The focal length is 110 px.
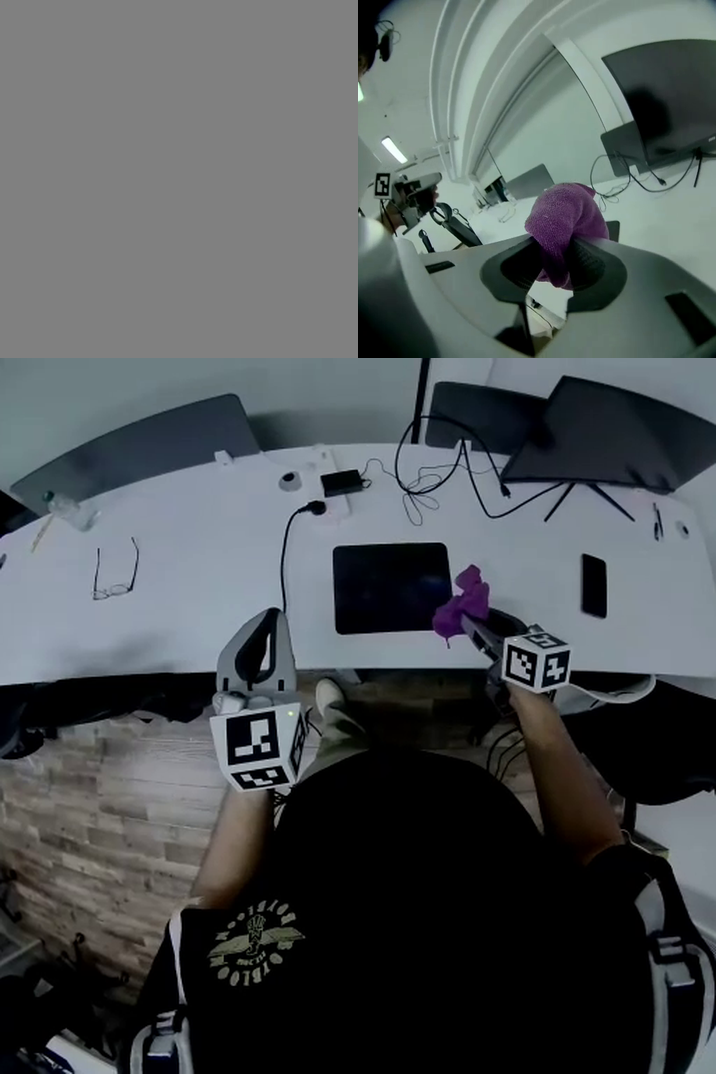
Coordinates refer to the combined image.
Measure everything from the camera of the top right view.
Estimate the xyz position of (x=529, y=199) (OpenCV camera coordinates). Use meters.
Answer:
(-0.083, 0.207, 1.057)

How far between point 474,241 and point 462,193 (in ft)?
11.597

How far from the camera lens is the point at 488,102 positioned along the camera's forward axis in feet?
3.185

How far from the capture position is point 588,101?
0.579m

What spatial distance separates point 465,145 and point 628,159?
7.677 feet

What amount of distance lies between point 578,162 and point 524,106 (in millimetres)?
789

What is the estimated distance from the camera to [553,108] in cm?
77.6

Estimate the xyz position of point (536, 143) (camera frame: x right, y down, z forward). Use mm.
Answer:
(-17, -368, 1072)

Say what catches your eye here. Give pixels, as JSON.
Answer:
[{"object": "monitor", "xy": [679, 91]}]

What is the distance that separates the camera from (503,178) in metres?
1.931

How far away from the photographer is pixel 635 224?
20.4cm

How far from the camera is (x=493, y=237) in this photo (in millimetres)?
642

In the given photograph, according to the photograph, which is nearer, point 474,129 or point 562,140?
point 562,140

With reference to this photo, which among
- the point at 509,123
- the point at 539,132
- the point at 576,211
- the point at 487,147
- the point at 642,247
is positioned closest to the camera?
the point at 576,211

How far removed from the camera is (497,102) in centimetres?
96.8

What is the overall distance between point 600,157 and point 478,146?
1.923 metres

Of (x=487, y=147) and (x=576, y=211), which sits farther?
(x=487, y=147)

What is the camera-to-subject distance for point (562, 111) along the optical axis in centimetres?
73.8
